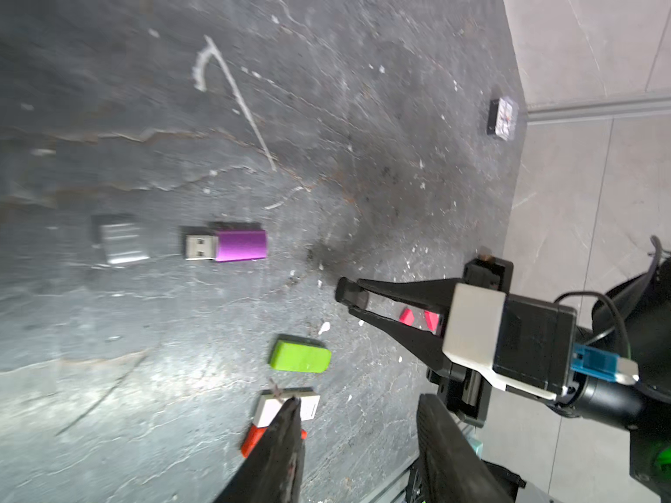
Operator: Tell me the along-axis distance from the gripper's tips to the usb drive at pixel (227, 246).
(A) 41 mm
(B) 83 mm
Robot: B
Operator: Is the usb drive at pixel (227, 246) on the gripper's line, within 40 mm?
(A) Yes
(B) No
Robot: B
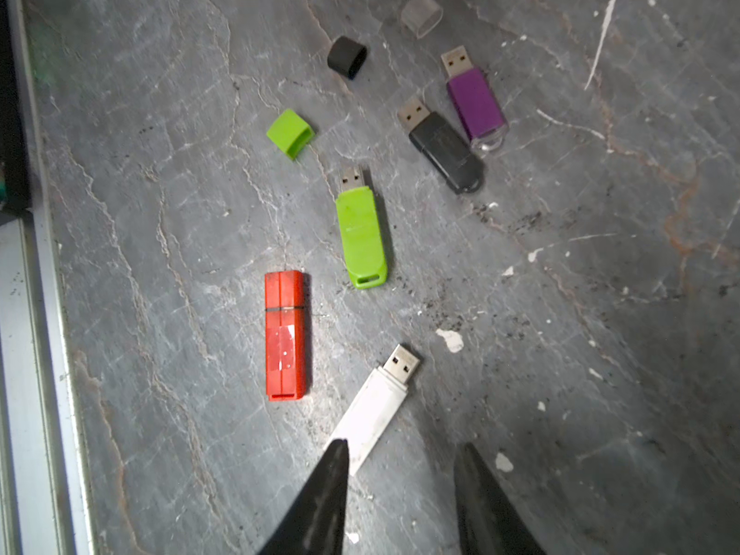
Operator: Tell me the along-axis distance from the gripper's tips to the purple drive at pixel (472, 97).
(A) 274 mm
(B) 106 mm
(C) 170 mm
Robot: B
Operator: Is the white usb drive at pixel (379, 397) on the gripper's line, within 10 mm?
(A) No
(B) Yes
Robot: A
